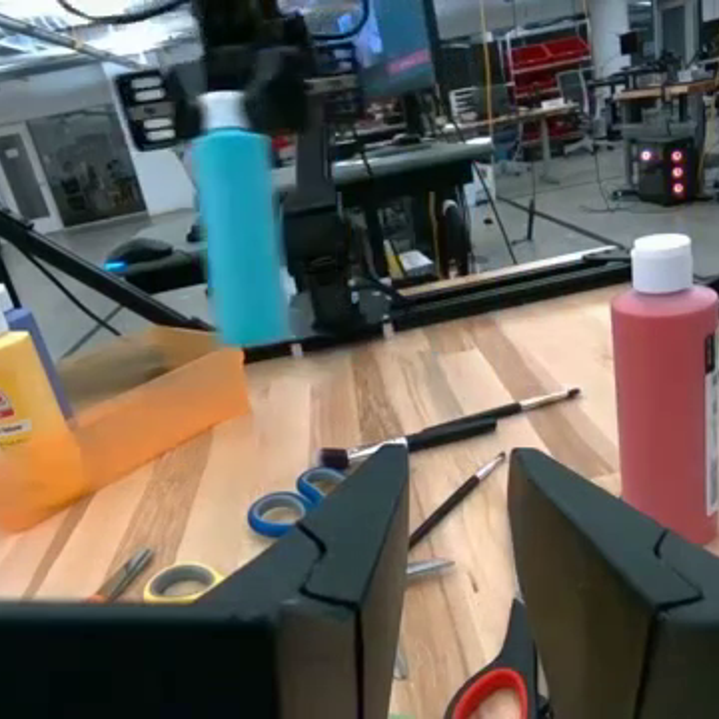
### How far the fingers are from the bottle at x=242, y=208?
It measures 32.8cm.

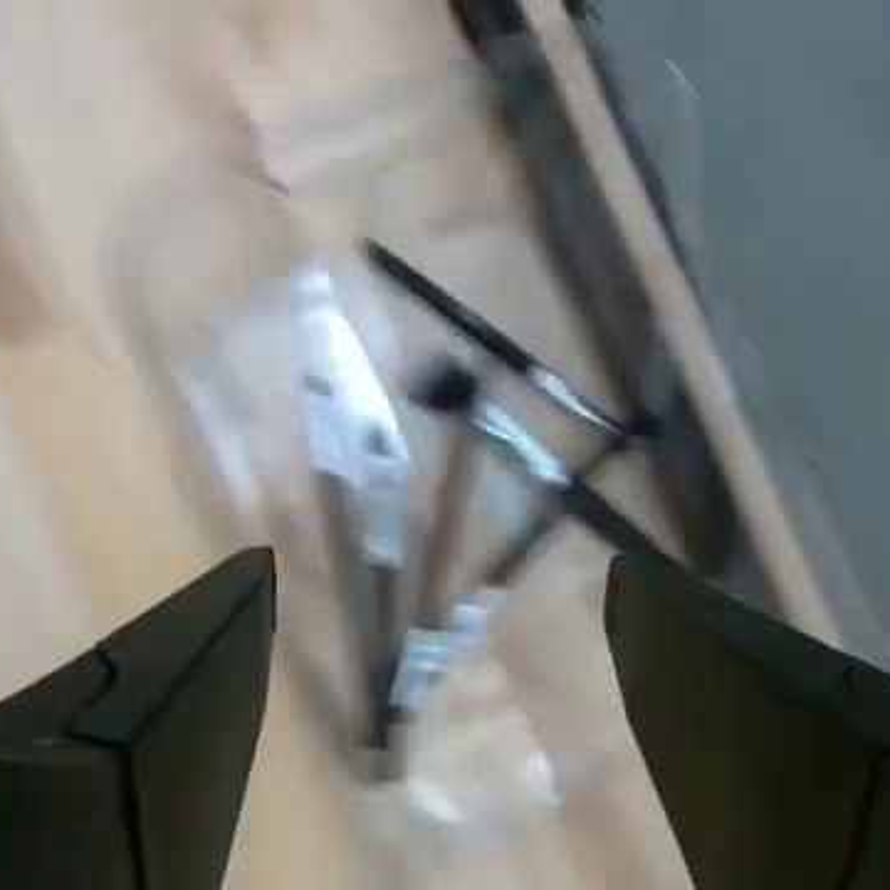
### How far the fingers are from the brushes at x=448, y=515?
It measures 20.8cm.

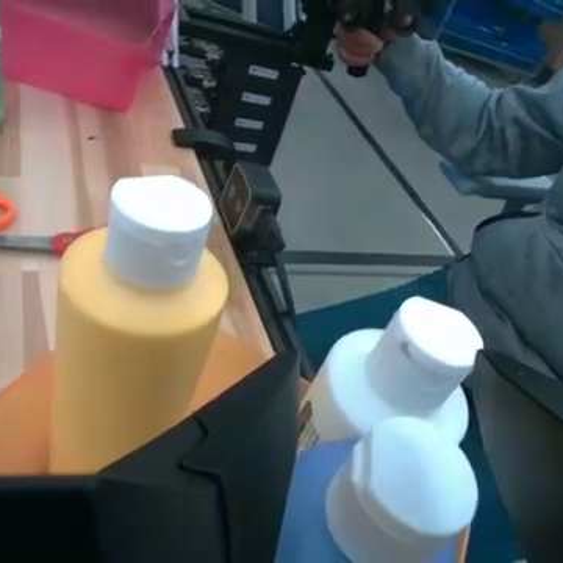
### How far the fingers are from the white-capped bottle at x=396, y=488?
It measures 2.3cm.

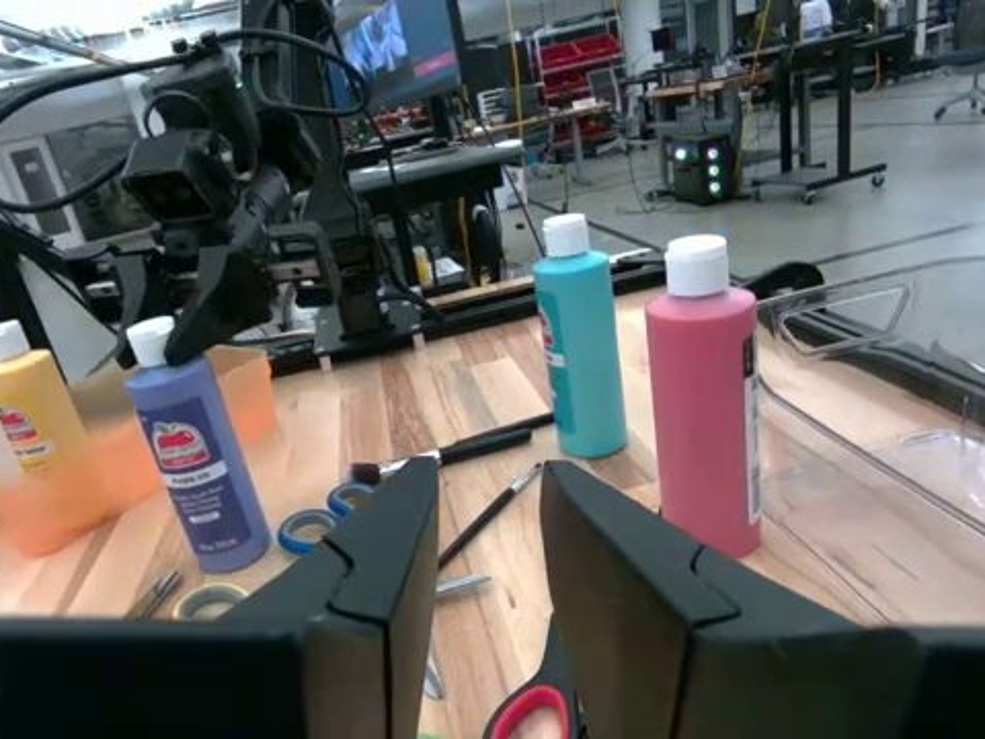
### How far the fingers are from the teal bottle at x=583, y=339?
It measures 33.1cm.

